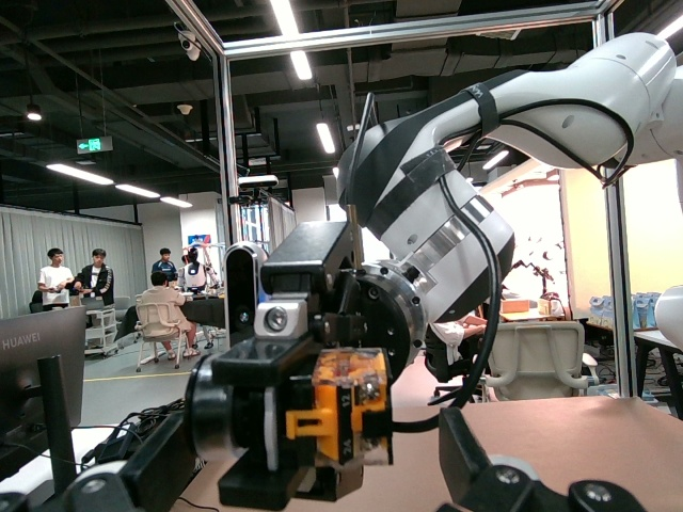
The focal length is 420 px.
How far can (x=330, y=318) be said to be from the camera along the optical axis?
17.2 cm

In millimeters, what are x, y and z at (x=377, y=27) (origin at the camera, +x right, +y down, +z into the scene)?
(98, -713, 1252)

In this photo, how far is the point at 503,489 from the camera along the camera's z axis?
0.324 ft

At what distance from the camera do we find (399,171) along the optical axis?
33.2cm

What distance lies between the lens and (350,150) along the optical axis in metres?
0.364

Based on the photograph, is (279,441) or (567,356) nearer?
(279,441)

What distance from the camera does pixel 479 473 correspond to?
0.111m

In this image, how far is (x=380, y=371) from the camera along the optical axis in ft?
0.449

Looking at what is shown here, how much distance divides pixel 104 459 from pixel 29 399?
0.854 ft

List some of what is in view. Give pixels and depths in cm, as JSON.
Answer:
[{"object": "switch", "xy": [342, 416], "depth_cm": 12.8}]

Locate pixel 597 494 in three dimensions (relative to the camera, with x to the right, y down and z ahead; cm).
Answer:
(5.7, 5.3, 9.3)

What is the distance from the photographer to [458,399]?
0.891ft

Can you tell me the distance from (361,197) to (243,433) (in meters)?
0.240

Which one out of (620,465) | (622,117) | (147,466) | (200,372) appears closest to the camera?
(147,466)

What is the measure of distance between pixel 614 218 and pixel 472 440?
1.392 meters

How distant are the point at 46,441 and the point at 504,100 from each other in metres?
1.097

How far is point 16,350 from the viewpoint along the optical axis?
835mm
